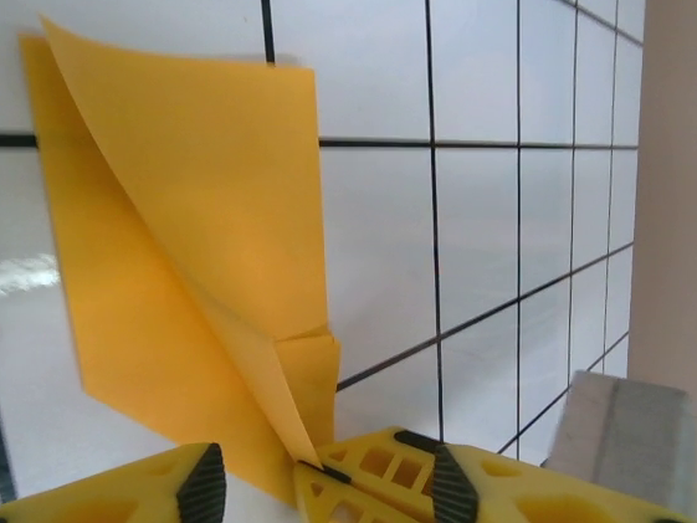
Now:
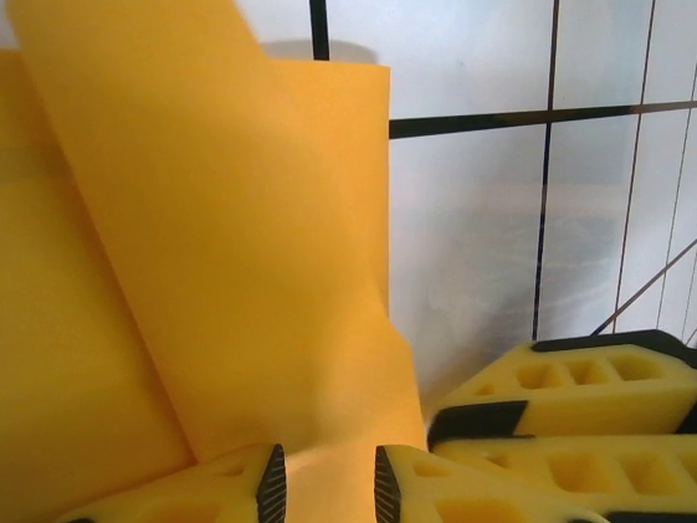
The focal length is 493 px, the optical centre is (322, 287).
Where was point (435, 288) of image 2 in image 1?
[351, 242]
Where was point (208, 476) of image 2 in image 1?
on the gripper
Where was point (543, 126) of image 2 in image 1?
[428, 151]
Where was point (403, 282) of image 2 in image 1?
[328, 233]
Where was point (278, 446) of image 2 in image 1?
on the gripper
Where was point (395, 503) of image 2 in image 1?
on the gripper
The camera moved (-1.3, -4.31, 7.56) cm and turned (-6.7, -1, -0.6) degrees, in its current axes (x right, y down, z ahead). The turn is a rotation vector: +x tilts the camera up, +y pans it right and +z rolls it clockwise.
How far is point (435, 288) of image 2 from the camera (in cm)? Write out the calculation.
Same point in image 1: (351, 242)
Lens distortion: small
Without the rotation = (351, 242) rotated by (6.7, 1, 0.6) degrees = (361, 183)
Disparity in y = 183 - 288 = -105 px
Pixels from centre = 183 - 287 = -104 px
Depth = (focal length * move down - pixels from centre * move ahead) / disparity = (493 * (-4.31) - (-104) * 7.56) / (-105) = (-2124.83 - (-786.24)) / (-105) = -1338.59 / (-105) = 12.7 cm
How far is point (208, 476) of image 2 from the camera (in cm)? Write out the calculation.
Same point in image 1: it moves with the camera, so can't triangulate
Depth: about 7.6 cm
